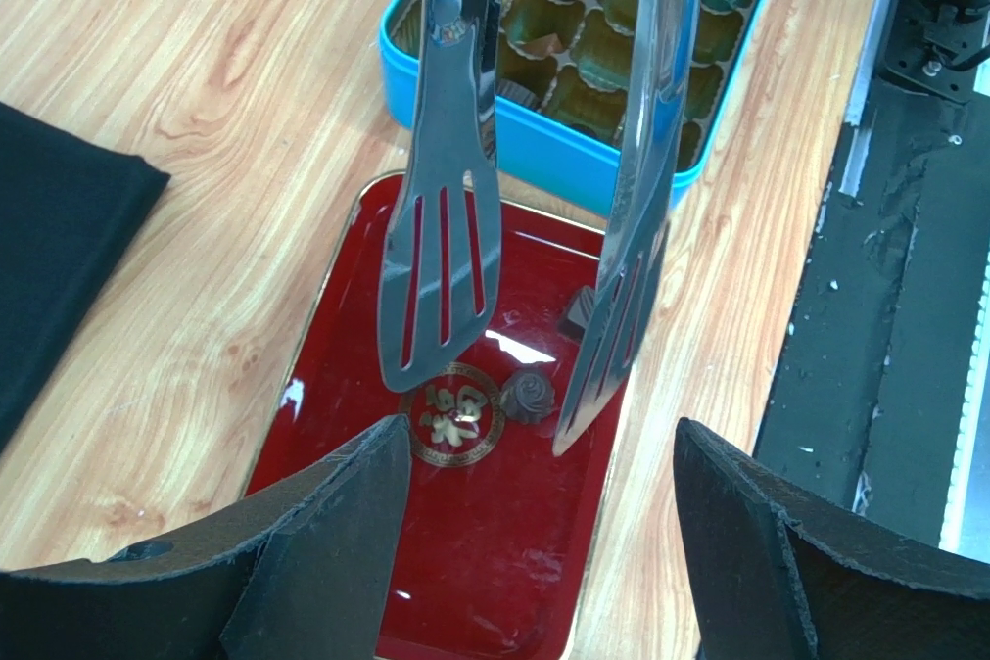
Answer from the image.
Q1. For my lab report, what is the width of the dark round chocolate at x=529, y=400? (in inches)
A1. about 1.1 in

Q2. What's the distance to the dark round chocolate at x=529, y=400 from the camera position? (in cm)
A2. about 32.7 cm

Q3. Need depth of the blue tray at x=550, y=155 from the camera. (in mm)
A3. about 344 mm

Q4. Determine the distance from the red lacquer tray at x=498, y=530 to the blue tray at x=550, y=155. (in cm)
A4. about 20.0 cm

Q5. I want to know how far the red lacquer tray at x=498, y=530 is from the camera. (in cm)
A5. about 32.2 cm

